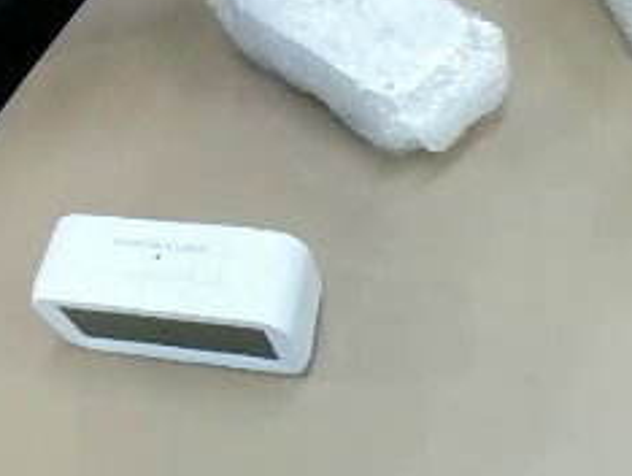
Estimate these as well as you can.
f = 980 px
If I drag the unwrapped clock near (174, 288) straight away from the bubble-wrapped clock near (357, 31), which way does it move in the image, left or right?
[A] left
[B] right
A
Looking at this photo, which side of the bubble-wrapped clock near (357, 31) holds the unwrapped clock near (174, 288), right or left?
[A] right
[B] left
B
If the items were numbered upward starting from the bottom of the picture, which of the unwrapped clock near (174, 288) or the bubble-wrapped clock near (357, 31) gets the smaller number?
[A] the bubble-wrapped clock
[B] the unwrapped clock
B
